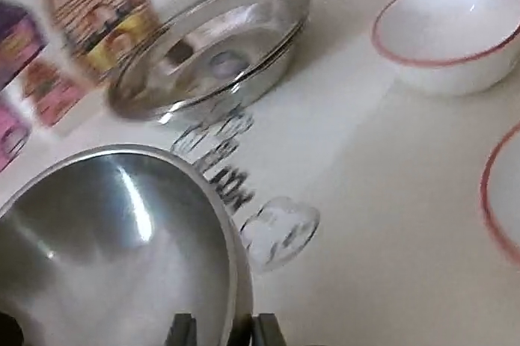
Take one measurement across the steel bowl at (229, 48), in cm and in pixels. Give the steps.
Actual size ≈ 15.3 cm
Edges: (114, 111), (309, 8)
Size in the image = √((309 - 114)² + (111 - 8)²) = 221 px
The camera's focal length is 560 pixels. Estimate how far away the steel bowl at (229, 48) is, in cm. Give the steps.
Distance = focal length × actual size / size in the image = 560 × 15.3 / 221 = 38.8 cm
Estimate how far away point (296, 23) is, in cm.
33.7
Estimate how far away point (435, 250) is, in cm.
22.1
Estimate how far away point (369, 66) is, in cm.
33.4
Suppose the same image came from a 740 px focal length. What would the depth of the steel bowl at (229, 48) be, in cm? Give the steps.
Distance = focal length × actual size / size in the image = 740 × 15.3 / 221 = 51.2 cm
